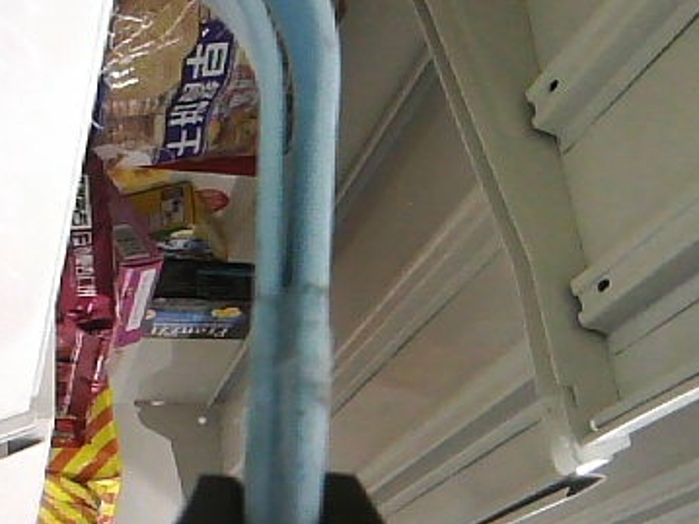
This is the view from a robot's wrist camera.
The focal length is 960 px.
3D distance between point (431,275) and point (359,174) - 179 millimetres
point (359,174) distance to camera - 849 millimetres
point (213,505) to point (402,349) straight line - 662 millimetres
point (672,149) depth estimate - 458 millimetres
direct distance point (672,149)–point (26,32) - 333 millimetres
depth reading for point (213,505) - 104 millimetres
